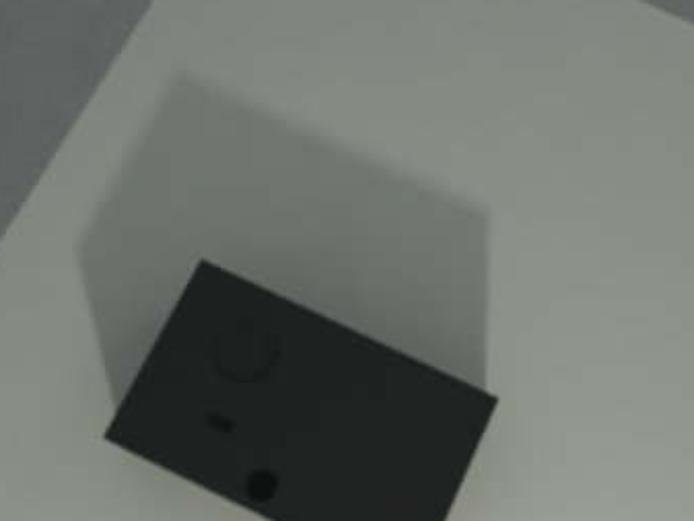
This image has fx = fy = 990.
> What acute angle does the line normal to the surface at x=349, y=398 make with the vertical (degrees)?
0
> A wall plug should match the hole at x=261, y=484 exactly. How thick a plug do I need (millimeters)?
19
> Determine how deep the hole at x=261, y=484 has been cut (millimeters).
15
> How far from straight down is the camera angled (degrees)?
17
